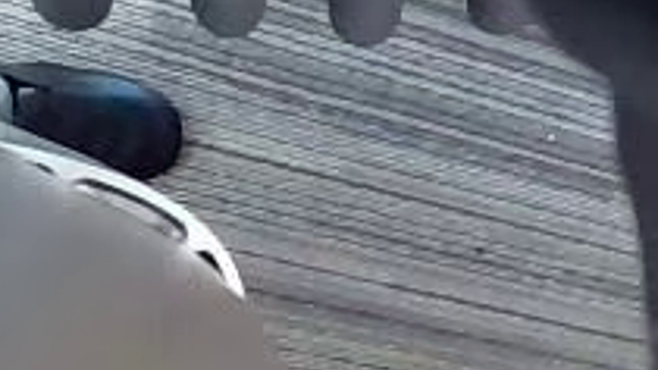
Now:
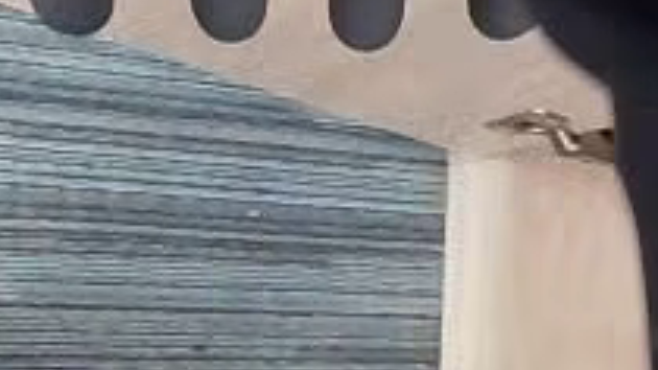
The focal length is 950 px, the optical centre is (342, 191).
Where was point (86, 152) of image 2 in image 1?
[419, 50]
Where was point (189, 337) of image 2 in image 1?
[473, 239]
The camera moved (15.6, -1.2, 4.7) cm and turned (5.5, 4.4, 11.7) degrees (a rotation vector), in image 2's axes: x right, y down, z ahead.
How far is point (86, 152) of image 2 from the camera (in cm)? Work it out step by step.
Same point in image 1: (419, 50)
Lens distortion: small
Corrected for the turn = (419, 50) rotated by (-5.5, -4.4, -11.7) degrees = (325, 137)
Parallax in x = 325 − 86 = 239 px
Pixels from centre = 325 − 342 = -17 px
Depth = (focal length × move right − pixels from centre × move ahead) / parallax = (950 × 15.6 − (-17) × 4.7) / 239 = (14820 − (-79.9)) / 239 = 14899.9 / 239 = 62.3 cm
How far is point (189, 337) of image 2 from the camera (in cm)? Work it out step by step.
Same point in image 1: (473, 239)
Lens distortion: small
Corrected for the turn = (473, 239) rotated by (-5.5, -4.4, -11.7) degrees = (417, 310)
Parallax in x = 417 − 189 = 228 px
Pixels from centre = 417 − 342 = 75 px
Depth = (focal length × move right − pixels from centre × move ahead) / parallax = (950 × 15.6 − 75 × 4.7) / 228 = (14820 − 352.5) / 228 = 14467.5 / 228 = 63.5 cm
